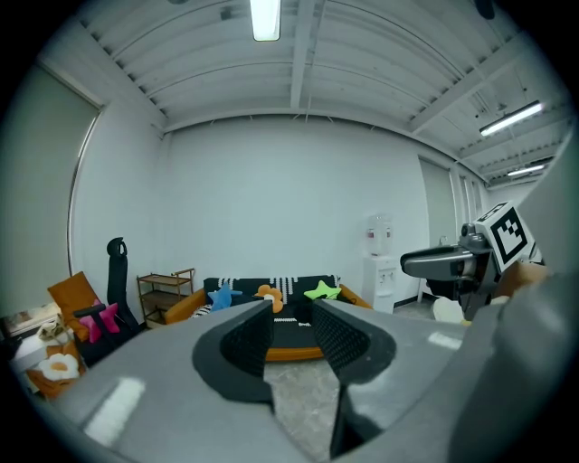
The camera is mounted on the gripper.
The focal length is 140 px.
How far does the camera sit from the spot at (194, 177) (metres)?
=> approx. 1.40 metres
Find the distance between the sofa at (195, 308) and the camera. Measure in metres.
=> approx. 1.07 metres
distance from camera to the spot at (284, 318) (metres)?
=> approx. 1.07 metres
